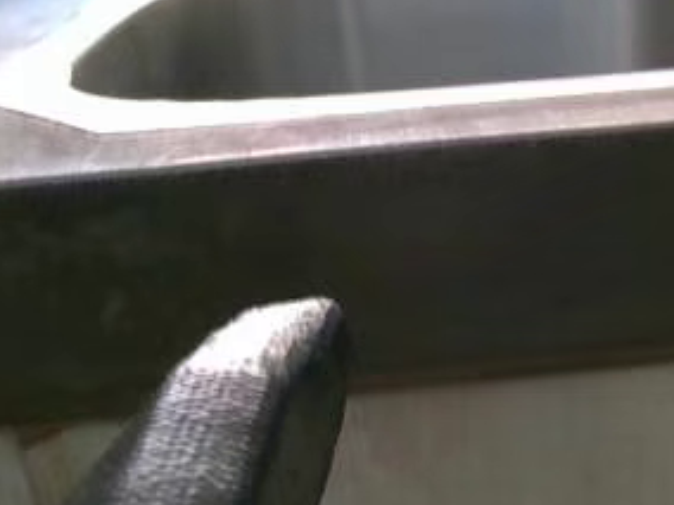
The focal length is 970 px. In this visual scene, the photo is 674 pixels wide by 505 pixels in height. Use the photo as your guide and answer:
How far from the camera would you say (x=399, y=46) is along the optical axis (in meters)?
0.755

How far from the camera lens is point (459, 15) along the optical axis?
2.450 feet

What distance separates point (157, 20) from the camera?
1.938ft

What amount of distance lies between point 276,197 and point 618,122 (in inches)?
4.01

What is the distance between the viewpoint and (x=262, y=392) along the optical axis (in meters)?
0.078

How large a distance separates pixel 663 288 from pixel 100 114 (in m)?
0.198

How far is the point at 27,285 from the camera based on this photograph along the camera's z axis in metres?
0.304

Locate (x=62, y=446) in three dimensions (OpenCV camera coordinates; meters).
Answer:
(-0.092, 0.066, 0.349)

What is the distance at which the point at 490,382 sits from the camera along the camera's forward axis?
33.2 cm

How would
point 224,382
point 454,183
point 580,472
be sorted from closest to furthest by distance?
1. point 224,382
2. point 454,183
3. point 580,472

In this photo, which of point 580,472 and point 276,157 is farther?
point 580,472

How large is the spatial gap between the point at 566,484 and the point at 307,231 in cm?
14.6

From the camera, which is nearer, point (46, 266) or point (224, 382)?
point (224, 382)

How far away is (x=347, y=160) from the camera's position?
11.11 inches

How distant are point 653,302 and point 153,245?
0.152 m

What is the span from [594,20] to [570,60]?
36 millimetres

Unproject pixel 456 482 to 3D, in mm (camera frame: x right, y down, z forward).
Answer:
(44, 84, 354)

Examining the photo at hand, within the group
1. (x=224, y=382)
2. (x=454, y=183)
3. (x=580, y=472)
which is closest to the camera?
(x=224, y=382)

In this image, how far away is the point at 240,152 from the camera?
29.1 cm

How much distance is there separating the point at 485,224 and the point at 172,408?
0.715ft

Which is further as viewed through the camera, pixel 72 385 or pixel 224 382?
pixel 72 385

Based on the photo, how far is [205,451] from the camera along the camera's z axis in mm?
71

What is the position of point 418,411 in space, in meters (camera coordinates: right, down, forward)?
(0.029, 0.055, 0.340)
